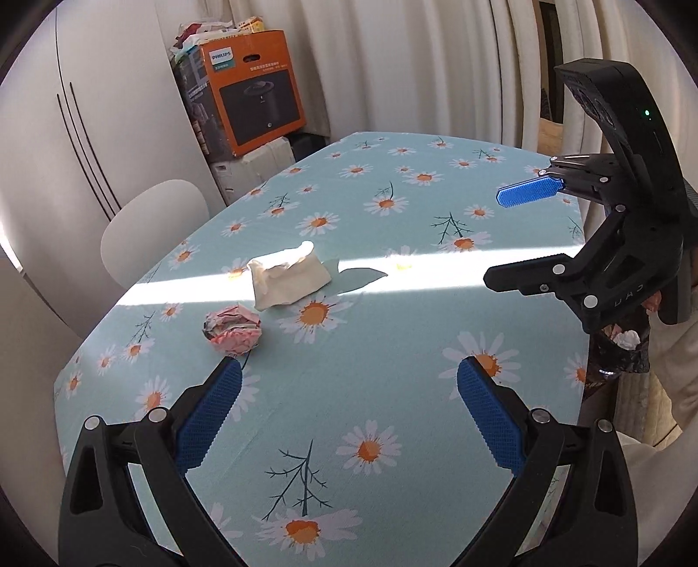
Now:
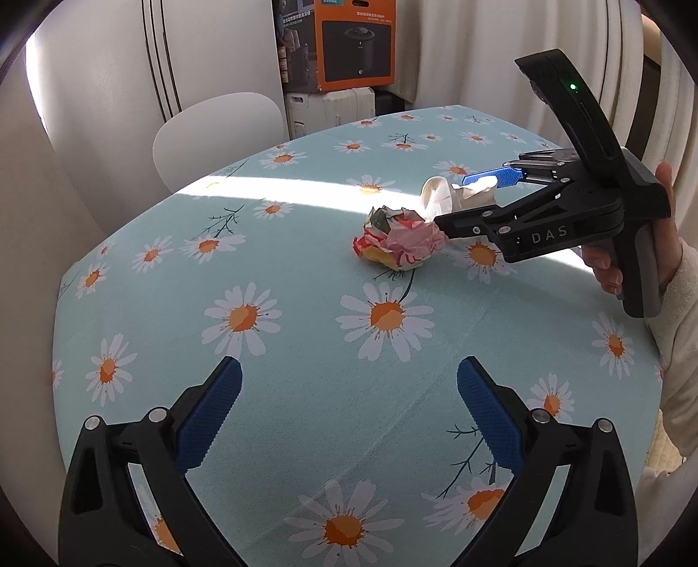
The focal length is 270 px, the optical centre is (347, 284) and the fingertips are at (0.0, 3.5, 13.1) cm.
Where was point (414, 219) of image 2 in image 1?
[224, 328]
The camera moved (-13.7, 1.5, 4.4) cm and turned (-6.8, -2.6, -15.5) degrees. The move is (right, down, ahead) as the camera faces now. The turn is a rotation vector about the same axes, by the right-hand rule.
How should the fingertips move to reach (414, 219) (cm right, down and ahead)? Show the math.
Match in image 1: (224, 328)
Lens distortion: too large to triangulate
Depth by eye ≈ 17.0 cm
Right of the camera ≈ 4.4 cm
Down from the camera ≈ -4.3 cm
Offset = (right, down, depth) - fingertips = (4.4, -4.3, 17.0) - (0.0, 3.5, 13.1) = (4.4, -7.8, 3.9) cm
Between the fingers? no
